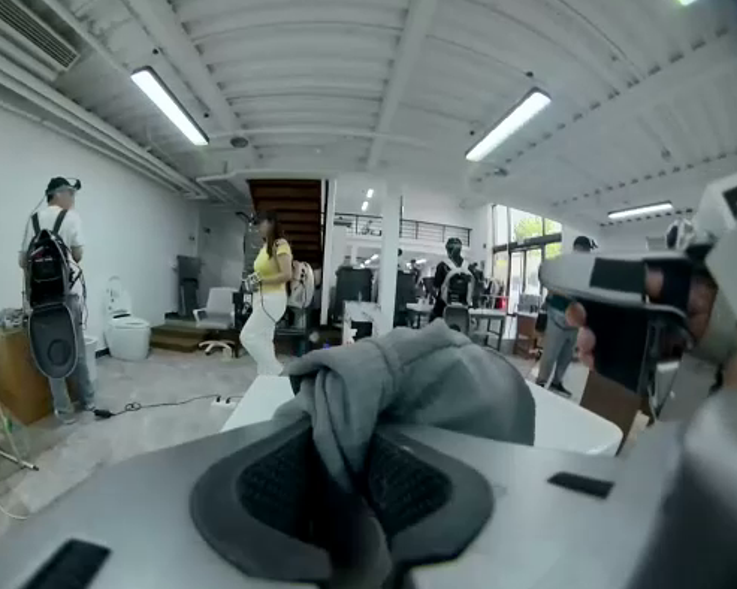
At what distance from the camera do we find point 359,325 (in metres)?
2.89

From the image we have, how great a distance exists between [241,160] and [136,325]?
108.50 inches

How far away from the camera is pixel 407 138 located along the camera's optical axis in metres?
2.36

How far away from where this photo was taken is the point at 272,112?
6.603ft

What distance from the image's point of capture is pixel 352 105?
2.01m

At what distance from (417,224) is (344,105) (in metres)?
4.65

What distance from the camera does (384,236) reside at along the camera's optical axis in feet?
11.13

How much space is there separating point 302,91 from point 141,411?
3251mm

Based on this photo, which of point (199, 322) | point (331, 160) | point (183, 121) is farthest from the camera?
point (331, 160)

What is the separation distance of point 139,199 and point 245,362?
285.6 cm

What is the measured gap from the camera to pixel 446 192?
11.656ft

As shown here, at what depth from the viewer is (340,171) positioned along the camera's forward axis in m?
3.11

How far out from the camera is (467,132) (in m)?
2.35

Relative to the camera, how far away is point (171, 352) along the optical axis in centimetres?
232.6

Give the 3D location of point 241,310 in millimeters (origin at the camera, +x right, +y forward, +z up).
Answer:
(-1670, 2688, -204)

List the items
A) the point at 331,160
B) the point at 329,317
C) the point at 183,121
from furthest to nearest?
1. the point at 329,317
2. the point at 331,160
3. the point at 183,121

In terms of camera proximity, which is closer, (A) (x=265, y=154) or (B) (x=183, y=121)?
(B) (x=183, y=121)

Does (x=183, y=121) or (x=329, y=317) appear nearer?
(x=183, y=121)

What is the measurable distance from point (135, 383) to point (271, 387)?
1.92m

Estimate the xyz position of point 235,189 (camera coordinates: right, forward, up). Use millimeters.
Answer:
(-2446, 3595, 2027)

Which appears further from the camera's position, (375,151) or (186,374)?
(375,151)

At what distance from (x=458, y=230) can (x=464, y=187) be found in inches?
119.02

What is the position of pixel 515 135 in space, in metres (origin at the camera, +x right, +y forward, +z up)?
(1.816, 2.224, 1.907)
